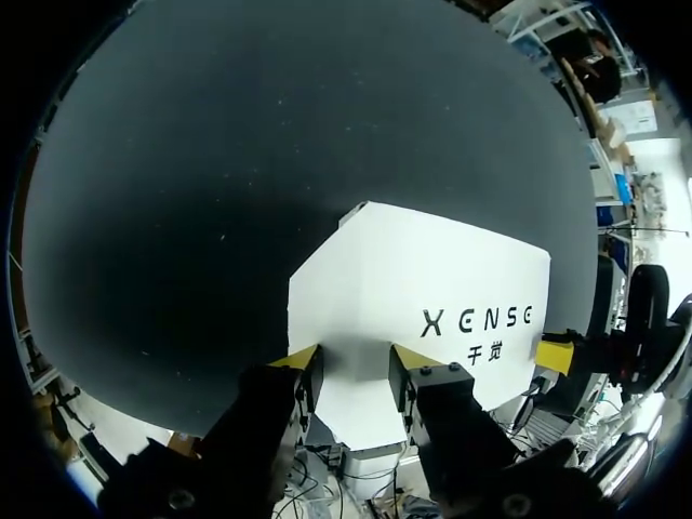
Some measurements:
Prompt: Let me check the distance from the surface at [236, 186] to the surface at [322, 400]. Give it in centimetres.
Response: I get 14.2 cm.

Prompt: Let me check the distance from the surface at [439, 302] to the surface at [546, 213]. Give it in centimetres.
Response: I get 25.2 cm.

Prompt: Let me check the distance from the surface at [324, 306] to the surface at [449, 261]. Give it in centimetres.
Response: I get 7.5 cm.

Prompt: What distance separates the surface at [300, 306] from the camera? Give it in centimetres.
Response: It's roughly 12.0 cm from the lens.

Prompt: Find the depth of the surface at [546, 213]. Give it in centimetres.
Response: Estimated at 22.4 cm.

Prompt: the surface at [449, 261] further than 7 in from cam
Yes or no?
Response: no

